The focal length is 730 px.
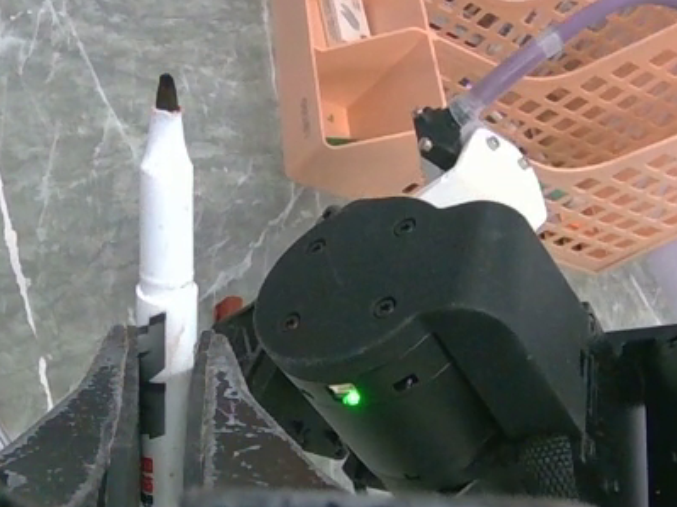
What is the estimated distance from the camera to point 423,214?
0.631ft

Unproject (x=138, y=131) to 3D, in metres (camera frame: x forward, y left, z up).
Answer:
(0.426, 0.120, 0.073)

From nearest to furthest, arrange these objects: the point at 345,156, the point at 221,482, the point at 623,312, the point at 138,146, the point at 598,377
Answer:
the point at 221,482 < the point at 598,377 < the point at 138,146 < the point at 345,156 < the point at 623,312

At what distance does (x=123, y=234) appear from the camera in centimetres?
38.8

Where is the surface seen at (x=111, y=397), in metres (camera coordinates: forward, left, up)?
(0.097, 0.031, -0.020)

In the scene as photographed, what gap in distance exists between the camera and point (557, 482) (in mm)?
181

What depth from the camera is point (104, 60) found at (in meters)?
0.434

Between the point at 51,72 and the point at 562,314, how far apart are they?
1.079ft

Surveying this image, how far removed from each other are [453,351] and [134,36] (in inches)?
14.36

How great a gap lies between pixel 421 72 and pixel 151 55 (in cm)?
17.7

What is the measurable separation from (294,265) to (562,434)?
0.259 ft

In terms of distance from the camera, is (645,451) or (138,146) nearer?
(645,451)

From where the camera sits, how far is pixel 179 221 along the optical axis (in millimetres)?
108

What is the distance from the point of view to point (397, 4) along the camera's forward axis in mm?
536

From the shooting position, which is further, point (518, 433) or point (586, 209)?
point (586, 209)

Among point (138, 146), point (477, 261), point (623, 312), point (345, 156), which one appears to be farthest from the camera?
point (623, 312)

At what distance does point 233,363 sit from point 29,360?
0.247 meters

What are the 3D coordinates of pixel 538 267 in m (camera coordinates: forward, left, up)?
(0.188, -0.047, -0.003)

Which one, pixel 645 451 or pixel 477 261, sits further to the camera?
pixel 645 451

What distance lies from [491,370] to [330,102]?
0.399m

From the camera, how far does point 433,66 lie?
1.603 ft

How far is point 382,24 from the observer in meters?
0.545

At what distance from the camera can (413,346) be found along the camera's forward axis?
0.172 metres
